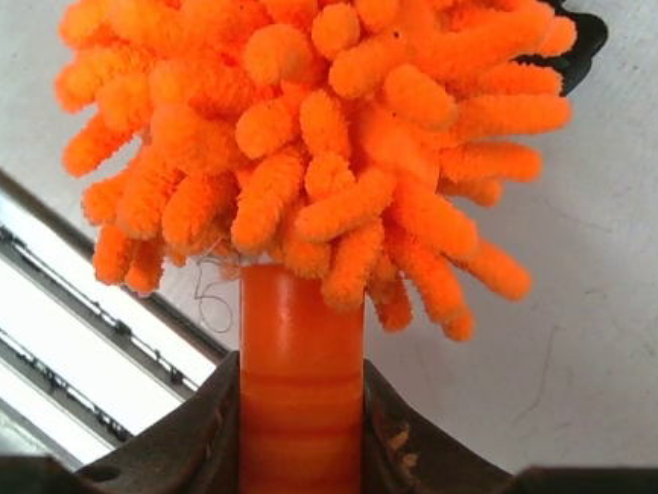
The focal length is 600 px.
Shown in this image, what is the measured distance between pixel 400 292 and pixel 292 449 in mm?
36

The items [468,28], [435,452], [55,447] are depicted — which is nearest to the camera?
[435,452]

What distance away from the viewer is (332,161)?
0.10 metres

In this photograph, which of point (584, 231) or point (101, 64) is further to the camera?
point (584, 231)

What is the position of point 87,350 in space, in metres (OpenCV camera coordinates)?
(-0.086, 0.037, 0.209)

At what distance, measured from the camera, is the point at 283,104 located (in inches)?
3.81

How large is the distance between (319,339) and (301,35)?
5.2 cm

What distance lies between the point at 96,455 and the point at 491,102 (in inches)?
7.11

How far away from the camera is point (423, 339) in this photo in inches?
8.29

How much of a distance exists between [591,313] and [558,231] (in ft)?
0.10

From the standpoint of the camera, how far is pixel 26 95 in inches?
8.31

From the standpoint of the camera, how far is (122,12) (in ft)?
0.31

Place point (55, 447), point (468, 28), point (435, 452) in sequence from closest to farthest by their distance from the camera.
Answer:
1. point (435, 452)
2. point (468, 28)
3. point (55, 447)

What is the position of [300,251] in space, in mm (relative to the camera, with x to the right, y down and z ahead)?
(-5, 1, 99)

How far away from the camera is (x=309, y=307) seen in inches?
4.36

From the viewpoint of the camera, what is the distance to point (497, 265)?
0.11 meters

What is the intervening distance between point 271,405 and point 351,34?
65mm

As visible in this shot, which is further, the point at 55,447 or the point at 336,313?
the point at 55,447

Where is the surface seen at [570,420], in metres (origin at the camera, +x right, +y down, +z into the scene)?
(0.086, 0.061, 0.211)

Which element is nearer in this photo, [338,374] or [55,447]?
[338,374]

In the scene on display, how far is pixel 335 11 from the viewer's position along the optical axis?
0.09 m

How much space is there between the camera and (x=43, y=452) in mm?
207

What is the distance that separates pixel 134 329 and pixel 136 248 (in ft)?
0.38
